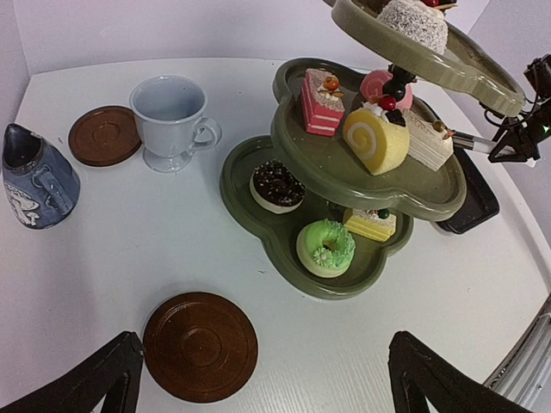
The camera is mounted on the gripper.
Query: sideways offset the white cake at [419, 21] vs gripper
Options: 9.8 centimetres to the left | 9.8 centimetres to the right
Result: 9.8 centimetres to the right
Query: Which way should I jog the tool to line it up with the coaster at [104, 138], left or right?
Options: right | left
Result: left
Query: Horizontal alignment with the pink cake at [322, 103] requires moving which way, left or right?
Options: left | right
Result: right
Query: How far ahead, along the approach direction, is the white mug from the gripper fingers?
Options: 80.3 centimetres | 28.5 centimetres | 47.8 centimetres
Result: 28.5 centimetres
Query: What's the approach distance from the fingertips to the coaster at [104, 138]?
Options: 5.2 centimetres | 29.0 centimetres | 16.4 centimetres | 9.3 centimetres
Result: 29.0 centimetres
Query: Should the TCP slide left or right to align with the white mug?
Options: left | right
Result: left
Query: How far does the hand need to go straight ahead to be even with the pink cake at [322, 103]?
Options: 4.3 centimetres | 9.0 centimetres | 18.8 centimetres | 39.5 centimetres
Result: 18.8 centimetres
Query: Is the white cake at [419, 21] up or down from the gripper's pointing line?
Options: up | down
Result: up
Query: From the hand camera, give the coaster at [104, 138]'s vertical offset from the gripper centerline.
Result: 1.7 centimetres up
